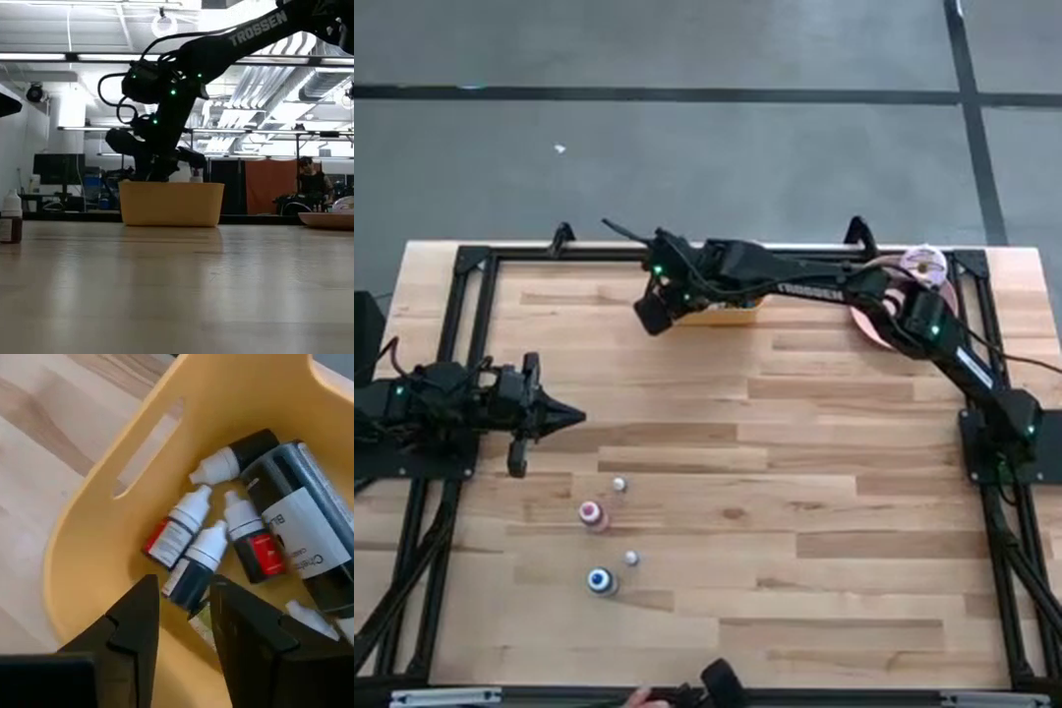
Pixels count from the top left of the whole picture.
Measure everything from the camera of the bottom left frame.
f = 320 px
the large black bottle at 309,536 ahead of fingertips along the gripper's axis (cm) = 3.3
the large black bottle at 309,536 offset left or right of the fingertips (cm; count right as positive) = +5.6
